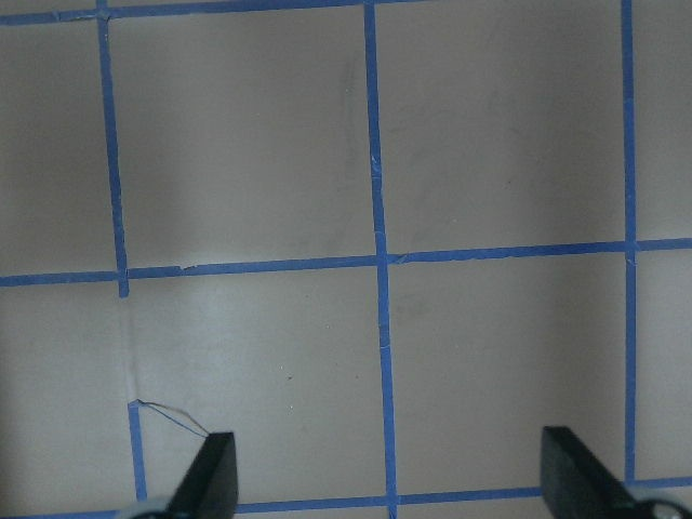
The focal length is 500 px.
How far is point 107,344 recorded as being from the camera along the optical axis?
48.1cm

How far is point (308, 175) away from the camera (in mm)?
470

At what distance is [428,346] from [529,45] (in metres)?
0.295

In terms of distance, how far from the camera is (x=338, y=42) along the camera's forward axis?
460 millimetres

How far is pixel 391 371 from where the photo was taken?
48.7cm

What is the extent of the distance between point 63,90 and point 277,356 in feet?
1.038

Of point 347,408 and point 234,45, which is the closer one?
point 234,45

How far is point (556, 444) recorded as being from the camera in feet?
0.442

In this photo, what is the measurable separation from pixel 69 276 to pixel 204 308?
0.428ft

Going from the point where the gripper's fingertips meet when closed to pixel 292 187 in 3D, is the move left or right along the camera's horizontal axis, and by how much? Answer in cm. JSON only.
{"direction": "left", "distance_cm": 6.4}

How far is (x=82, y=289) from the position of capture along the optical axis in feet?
1.563

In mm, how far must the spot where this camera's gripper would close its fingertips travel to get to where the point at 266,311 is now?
333

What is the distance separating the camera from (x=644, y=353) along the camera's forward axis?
1.604ft

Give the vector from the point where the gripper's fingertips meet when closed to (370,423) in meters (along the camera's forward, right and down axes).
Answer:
(0.331, 0.010, 0.102)

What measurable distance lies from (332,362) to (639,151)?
35.3 cm

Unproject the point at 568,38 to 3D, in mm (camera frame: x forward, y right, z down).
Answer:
(462, 203, -204)

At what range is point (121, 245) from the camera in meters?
0.473

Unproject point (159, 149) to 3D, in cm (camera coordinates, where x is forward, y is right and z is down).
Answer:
(46.6, -17.5, -10.2)

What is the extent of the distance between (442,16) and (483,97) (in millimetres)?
82

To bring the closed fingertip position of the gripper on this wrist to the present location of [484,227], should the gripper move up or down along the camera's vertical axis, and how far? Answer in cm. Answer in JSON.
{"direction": "up", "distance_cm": 8.8}

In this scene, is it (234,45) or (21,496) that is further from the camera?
(21,496)

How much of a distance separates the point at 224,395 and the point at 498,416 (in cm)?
26.8

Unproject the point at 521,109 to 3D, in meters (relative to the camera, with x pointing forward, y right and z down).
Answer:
(0.467, 0.161, -0.139)

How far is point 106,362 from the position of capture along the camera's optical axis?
0.483 meters
